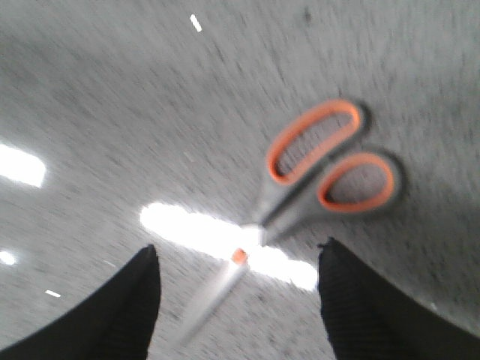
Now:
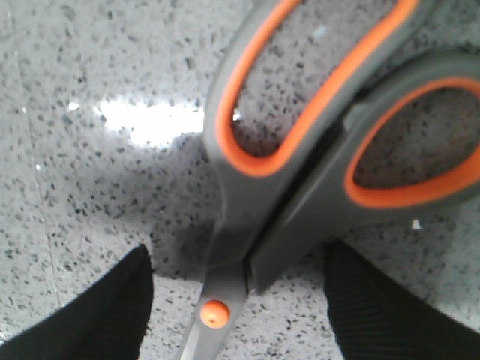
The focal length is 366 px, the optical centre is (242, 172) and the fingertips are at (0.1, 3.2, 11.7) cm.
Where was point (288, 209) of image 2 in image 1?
[290, 202]
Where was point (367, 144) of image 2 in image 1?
[332, 179]
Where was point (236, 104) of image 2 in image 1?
[280, 155]
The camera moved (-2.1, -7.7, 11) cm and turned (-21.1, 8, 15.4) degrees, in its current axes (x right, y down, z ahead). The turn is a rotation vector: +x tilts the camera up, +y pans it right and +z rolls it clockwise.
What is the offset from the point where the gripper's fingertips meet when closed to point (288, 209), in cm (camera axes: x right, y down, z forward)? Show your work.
Match in image 1: (290, 202)
Lens distortion: small
Corrected for the turn = (290, 202) rotated by (21.1, -8, -15.4) degrees = (227, 58)
Parallax in y = 58 - 209 = -151 px
Pixels from centre = 58 - 172 = -114 px
Depth = (focal length · move down - pixels from centre · move ahead) / parallax = (366 · (-7.7) - (-114) · 11) / (-151) = (-2818.2 - (-1254)) / (-151) = -1564.2 / (-151) = 10.4 cm
Right of the camera = (x - centre x) · depth / focal length = (288 - 242) · 10.4 / 366 = 1.3 cm
Down from the camera = (y - centre y) · depth / focal length = (209 - 172) · 10.4 / 366 = 1.1 cm
From the fingertips = (right, down, depth) - fingertips = (1.3, 1.1, 10.4) - (0.1, 3.2, 11.7) = (1.2, -2.1, -1.3) cm
Between the fingers? no
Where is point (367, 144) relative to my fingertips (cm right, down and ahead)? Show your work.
Match in image 1: (332, 179)
Lens distortion: small
Corrected for the turn = (332, 179) rotated by (21.1, -8, -15.4) degrees = (264, 23)
Parallax in y = 23 - 144 = -121 px
Pixels from centre = 23 - 172 = -149 px
Depth = (focal length · move down - pixels from centre · move ahead) / parallax = (366 · (-7.7) - (-149) · 11) / (-121) = (-2818.2 - (-1639)) / (-121) = -1179.2 / (-121) = 9.7 cm
Right of the camera = (x - centre x) · depth / focal length = (367 - 242) · 9.7 / 366 = 3.3 cm
Down from the camera = (y - centre y) · depth / focal length = (144 - 172) · 9.7 / 366 = -0.7 cm
From the fingertips = (right, down, depth) - fingertips = (3.3, -0.7, 9.7) - (0.1, 3.2, 11.7) = (3.2, -3.9, -2.0) cm
Between the fingers? no
